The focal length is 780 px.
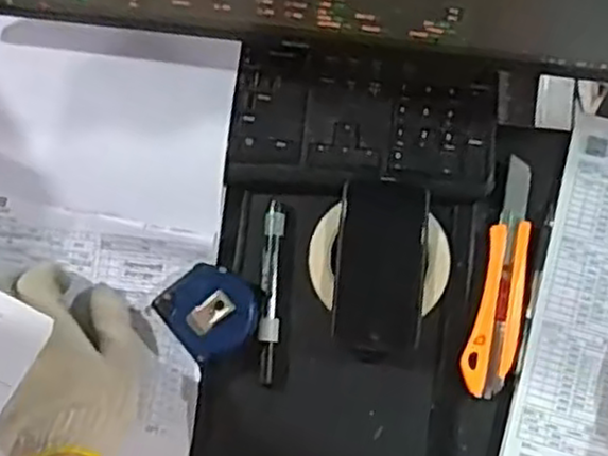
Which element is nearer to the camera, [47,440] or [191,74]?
[47,440]

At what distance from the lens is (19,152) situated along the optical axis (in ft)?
2.050

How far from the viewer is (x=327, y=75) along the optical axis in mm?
628

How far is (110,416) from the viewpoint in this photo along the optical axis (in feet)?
1.861

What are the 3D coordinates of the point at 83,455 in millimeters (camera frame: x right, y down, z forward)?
(-149, 154, 531)

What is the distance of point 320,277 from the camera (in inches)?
23.32

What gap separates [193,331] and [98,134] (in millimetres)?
180

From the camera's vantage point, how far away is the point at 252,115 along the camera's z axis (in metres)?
0.619

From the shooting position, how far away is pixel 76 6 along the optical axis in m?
0.590

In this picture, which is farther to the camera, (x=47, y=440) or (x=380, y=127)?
(x=380, y=127)

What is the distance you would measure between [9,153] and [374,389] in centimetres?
34.1

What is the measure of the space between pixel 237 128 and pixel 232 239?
0.087 meters

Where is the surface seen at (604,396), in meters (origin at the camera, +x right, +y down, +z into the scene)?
(0.224, 0.126, 0.571)

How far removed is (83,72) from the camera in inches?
24.83

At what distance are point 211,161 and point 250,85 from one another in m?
0.070

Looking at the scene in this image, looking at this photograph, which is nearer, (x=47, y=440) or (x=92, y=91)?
(x=47, y=440)

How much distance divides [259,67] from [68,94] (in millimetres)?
154

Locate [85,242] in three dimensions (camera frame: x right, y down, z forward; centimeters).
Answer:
(-17.2, 1.1, 62.0)

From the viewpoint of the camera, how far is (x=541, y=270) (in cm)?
59.3

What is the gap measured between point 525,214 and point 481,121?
0.082m

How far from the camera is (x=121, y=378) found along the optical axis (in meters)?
0.573
